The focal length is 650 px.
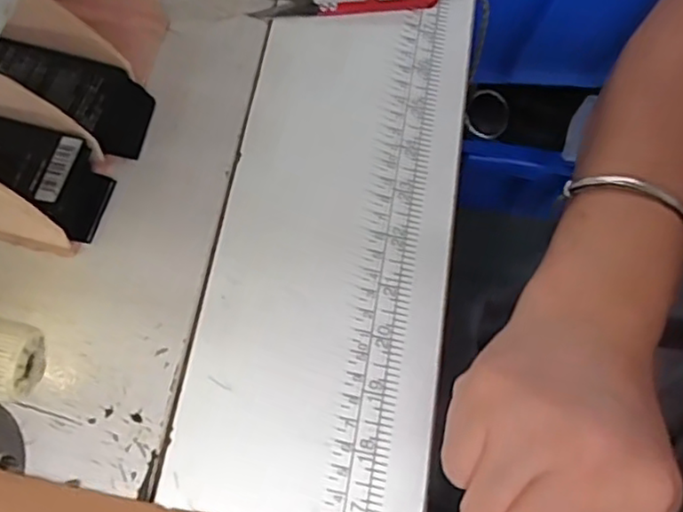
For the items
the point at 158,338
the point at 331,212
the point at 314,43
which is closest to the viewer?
the point at 158,338

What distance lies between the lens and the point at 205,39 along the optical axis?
0.350 m

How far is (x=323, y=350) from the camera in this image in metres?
0.295

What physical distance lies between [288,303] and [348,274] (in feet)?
0.104

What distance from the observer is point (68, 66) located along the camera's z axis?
309mm

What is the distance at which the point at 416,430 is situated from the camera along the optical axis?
0.939 ft

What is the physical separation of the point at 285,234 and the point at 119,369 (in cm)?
9.9

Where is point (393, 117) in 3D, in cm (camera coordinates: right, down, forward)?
(2.7, -7.3, 34.2)

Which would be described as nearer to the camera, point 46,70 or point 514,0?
point 46,70

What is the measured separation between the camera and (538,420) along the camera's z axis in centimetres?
22.3

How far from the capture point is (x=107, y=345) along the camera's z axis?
0.286 metres

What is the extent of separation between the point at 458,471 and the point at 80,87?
241mm

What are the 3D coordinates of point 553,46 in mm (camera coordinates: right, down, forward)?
(199, -198, 623)

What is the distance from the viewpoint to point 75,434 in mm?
271

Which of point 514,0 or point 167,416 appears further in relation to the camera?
point 514,0

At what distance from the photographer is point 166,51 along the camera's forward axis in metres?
0.341

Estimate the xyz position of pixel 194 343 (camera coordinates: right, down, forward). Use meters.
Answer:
(-0.067, 0.040, 0.290)

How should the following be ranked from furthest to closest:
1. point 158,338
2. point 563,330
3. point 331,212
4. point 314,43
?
point 314,43 → point 331,212 → point 158,338 → point 563,330

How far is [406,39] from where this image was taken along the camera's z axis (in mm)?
361

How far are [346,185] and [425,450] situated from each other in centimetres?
13.1

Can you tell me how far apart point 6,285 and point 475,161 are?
2.160 feet

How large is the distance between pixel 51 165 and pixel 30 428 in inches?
4.51

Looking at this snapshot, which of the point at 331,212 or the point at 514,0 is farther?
the point at 514,0
